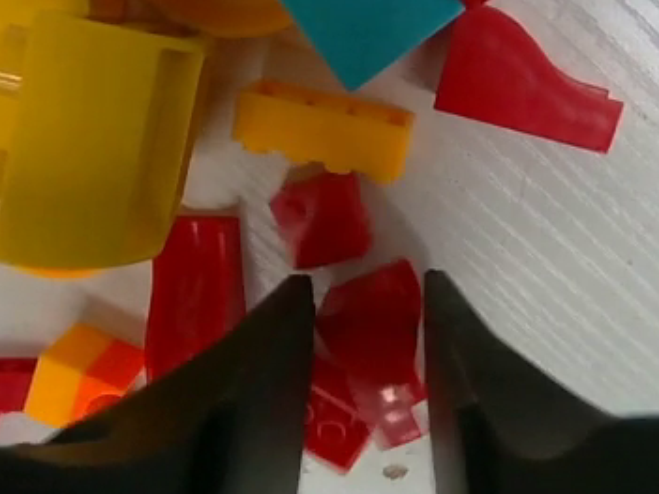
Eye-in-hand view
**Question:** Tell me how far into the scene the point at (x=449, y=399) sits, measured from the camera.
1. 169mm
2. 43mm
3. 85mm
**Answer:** 3

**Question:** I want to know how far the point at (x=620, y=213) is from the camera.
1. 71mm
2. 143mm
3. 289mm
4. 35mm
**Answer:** 2

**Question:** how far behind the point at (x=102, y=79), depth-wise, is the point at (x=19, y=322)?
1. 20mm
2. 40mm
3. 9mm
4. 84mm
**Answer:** 4

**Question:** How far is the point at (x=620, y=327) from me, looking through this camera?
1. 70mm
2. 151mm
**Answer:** 2

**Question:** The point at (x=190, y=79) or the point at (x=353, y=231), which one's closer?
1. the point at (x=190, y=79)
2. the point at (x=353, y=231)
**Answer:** 1

